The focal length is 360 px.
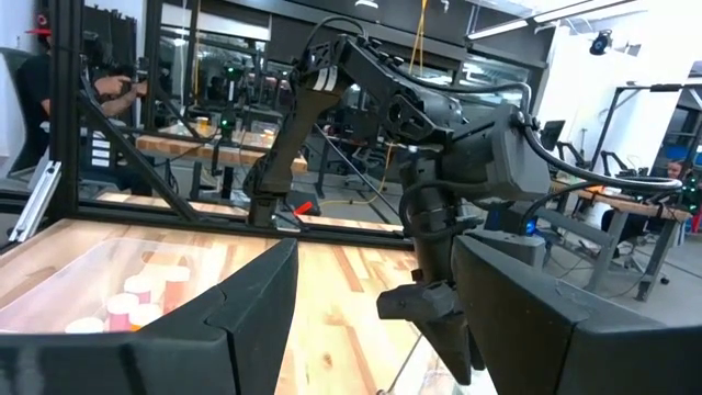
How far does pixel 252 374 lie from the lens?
6.8 cm

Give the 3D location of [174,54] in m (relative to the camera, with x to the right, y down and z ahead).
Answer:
(-1.761, -1.440, 3.585)

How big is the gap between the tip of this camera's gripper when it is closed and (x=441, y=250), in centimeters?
19.6

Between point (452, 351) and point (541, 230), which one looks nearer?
point (452, 351)

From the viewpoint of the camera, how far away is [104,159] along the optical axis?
1.59 meters

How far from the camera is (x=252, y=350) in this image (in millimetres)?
68

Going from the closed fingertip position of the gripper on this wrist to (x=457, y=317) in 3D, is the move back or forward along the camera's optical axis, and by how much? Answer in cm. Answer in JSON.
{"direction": "forward", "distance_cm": 16.9}

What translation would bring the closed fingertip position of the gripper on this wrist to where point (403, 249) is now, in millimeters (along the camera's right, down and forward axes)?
(112, 101, 701)

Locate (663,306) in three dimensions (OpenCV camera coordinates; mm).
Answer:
(2515, 880, 2829)

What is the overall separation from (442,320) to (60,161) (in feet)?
2.22

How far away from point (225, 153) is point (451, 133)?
148.6 cm

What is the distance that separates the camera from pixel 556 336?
0.06 metres

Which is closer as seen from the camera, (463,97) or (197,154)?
(463,97)

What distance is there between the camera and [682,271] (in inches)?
147.53

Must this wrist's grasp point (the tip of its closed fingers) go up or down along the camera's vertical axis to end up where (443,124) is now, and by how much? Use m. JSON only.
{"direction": "up", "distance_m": 0.081}

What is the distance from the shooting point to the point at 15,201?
0.63m

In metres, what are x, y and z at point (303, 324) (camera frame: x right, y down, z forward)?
(-0.061, 0.168, 0.471)

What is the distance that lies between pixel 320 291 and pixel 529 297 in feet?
1.69

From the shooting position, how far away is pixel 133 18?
328.5 cm

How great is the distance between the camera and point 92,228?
24.28 inches

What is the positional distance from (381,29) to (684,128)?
11.974 feet

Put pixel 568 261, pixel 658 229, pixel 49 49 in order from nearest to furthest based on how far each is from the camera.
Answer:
pixel 49 49 → pixel 658 229 → pixel 568 261

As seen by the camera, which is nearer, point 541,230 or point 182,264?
point 182,264

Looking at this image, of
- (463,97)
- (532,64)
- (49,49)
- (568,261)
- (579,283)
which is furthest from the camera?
(532,64)

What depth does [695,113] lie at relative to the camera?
385.1 centimetres

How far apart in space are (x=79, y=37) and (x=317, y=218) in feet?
1.84

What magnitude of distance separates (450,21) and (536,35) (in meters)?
1.28
